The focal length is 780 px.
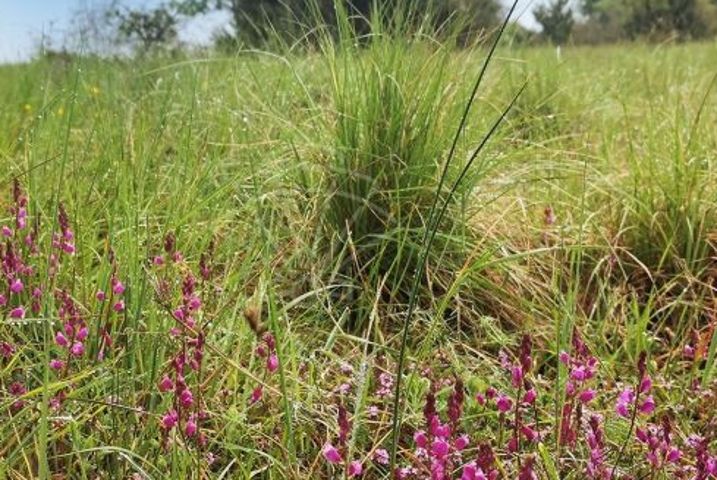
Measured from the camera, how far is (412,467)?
4.55ft

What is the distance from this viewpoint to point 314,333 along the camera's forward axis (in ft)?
6.73

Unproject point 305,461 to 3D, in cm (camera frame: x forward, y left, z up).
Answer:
(152, 10, -43)

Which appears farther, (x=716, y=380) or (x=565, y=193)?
(x=565, y=193)

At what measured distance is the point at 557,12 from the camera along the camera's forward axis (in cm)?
1252

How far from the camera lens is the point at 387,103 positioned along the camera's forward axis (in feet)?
8.12

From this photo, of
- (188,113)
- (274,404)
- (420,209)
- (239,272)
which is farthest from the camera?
(188,113)

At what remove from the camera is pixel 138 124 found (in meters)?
2.90

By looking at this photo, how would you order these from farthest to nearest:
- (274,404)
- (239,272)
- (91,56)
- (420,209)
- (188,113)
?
(91,56)
(188,113)
(420,209)
(239,272)
(274,404)

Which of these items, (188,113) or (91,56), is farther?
(91,56)

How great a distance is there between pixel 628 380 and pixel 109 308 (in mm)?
1249

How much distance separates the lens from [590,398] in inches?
55.5

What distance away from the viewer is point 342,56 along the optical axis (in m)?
2.76

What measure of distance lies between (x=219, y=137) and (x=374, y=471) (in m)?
1.85

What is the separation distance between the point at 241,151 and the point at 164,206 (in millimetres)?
696

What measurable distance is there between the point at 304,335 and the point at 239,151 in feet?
3.88

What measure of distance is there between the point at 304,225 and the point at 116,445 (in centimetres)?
104

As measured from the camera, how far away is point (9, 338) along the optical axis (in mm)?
1642

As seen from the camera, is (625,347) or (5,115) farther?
(5,115)

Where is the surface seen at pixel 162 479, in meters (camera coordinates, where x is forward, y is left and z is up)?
(1.39, 0.35, -0.43)

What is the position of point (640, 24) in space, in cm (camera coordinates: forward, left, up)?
(1963, -692, 533)

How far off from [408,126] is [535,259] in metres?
0.57

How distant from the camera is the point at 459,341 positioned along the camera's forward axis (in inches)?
81.2
